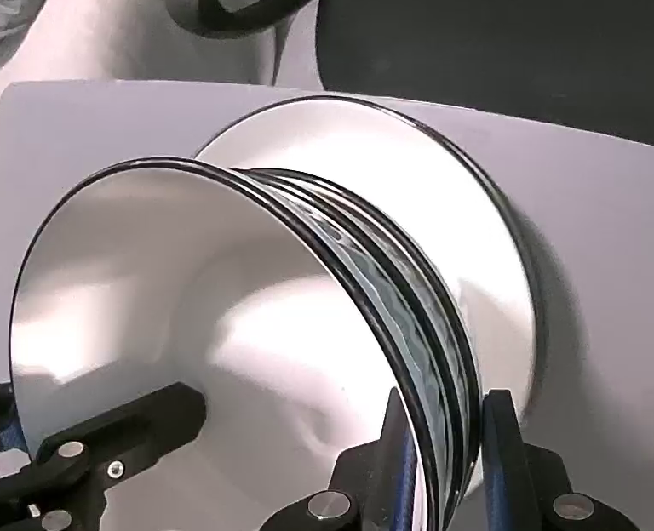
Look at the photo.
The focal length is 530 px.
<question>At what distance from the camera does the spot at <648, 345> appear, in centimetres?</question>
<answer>about 18.5 cm</answer>
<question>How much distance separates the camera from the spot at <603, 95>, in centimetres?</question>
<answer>about 38.6 cm</answer>
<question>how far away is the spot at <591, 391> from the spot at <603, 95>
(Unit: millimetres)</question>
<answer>about 302 mm</answer>
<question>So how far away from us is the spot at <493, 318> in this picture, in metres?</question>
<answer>about 0.158 m</answer>
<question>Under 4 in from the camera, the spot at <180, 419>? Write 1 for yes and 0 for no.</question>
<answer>0</answer>
